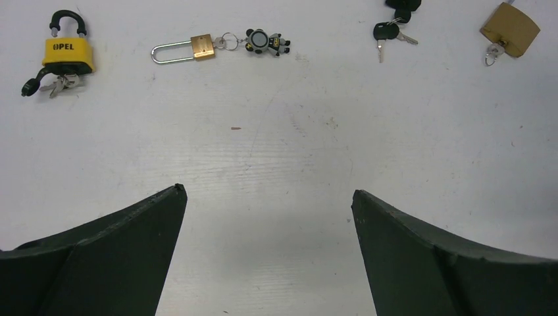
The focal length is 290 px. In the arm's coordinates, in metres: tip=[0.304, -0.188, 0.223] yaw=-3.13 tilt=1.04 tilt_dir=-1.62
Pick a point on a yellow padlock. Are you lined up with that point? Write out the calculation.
Yellow padlock: at (67, 52)
Spot straight below the gripper: (258, 199)
Offset right in the image ≈ -0.229 m
Offset up in the image ≈ 0.169 m
Image right, in the arm's axes = (cos(yaw), sin(yaw)) = (cos(-3.13), sin(-3.13)) = (-1.000, -0.012)
Image up, in the arm's axes = (-sin(yaw), cos(yaw)) = (0.012, -1.000)
Move = offset right × image right + offset up × image up = -0.229 × (-1.000, -0.012) + 0.169 × (0.012, -1.000) = (0.231, -0.166) m
Goal = tip + move = (0.304, -0.188) + (0.231, -0.166) = (0.535, -0.354) m
Distance to move = √(0.231² + (-0.166)²) = 0.284 m
Lined up (within 0.02 m)? 0.284 ≥ 0.02, so no
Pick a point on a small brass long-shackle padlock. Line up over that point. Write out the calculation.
Small brass long-shackle padlock: at (201, 48)
Spot straight below the gripper: (258, 199)
Offset right in the image ≈ -0.077 m
Offset up in the image ≈ 0.191 m
Image right, in the arm's axes = (cos(yaw), sin(yaw)) = (cos(-3.13), sin(-3.13)) = (-1.000, -0.012)
Image up, in the arm's axes = (-sin(yaw), cos(yaw)) = (0.012, -1.000)
Move = offset right × image right + offset up × image up = -0.077 × (-1.000, -0.012) + 0.191 × (0.012, -1.000) = (0.079, -0.190) m
Goal = tip + move = (0.304, -0.188) + (0.079, -0.190) = (0.383, -0.378) m
Distance to move = √(0.079² + (-0.190)²) = 0.206 m
Lined up to begin with (within 0.02 m)? 0.206 ≥ 0.02, so no
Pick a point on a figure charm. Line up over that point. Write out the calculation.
Figure charm: at (266, 42)
Spot straight below the gripper: (258, 199)
Offset right in the image ≈ 0.006 m
Offset up in the image ≈ 0.198 m
Image right, in the arm's axes = (cos(yaw), sin(yaw)) = (cos(-3.13), sin(-3.13)) = (-1.000, -0.012)
Image up, in the arm's axes = (-sin(yaw), cos(yaw)) = (0.012, -1.000)
Move = offset right × image right + offset up × image up = 0.006 × (-1.000, -0.012) + 0.198 × (0.012, -1.000) = (-0.004, -0.198) m
Goal = tip + move = (0.304, -0.188) + (-0.004, -0.198) = (0.300, -0.386) m
Distance to move = √((-0.004)² + (-0.198)²) = 0.198 m
Lined up to begin with (within 0.02 m)? 0.198 ≥ 0.02, so no
